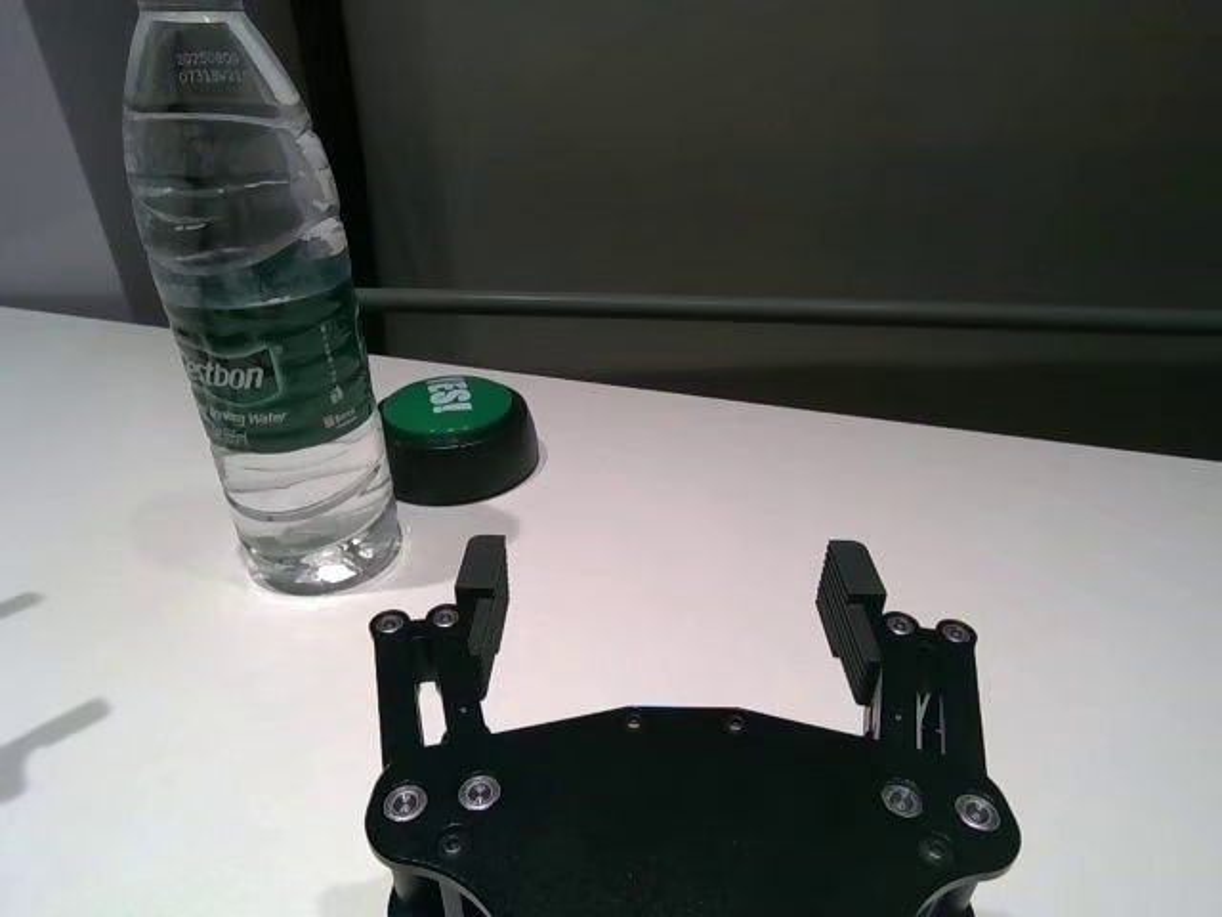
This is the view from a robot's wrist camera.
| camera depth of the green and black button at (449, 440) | 33.7 centimeters |
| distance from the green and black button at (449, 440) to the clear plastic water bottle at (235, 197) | 14.3 centimeters |
